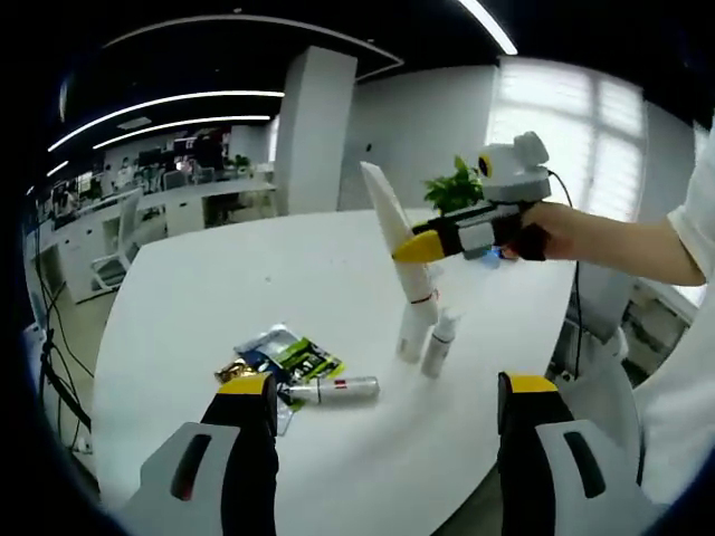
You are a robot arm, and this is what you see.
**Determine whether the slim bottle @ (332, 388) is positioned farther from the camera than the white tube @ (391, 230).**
yes

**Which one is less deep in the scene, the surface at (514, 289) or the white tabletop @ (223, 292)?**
The white tabletop @ (223, 292) is closer to the camera.

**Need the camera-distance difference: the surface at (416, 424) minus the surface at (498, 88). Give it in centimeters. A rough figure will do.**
I'd say -135 centimeters.

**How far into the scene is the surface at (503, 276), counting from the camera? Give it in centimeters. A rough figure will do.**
That's 77 centimeters.

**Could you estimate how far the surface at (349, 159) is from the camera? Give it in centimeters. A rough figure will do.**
I'd say 332 centimeters.

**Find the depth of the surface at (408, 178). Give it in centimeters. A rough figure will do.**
I'd say 274 centimeters.

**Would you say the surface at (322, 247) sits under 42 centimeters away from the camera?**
no

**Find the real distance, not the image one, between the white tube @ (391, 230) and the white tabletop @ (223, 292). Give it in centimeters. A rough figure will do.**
That's roughly 46 centimeters.

